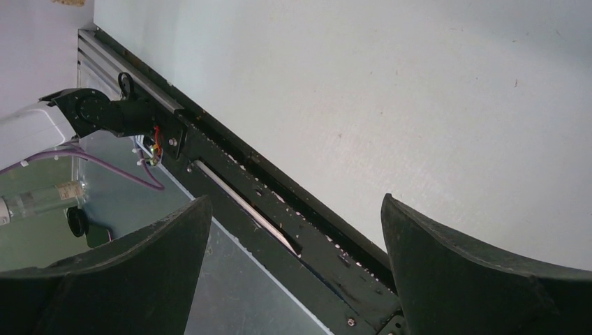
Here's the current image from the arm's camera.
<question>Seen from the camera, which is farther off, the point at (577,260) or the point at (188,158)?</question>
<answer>point at (188,158)</answer>
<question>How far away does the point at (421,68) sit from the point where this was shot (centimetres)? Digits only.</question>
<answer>28.3</answer>
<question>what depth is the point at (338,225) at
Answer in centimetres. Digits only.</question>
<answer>37.9</answer>
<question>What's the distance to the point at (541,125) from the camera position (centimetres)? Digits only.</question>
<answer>24.1</answer>
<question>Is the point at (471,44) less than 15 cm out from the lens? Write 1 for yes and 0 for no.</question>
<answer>0</answer>
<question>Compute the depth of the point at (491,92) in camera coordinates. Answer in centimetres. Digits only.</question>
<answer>25.6</answer>
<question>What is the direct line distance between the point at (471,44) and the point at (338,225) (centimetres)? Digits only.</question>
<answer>23.7</answer>
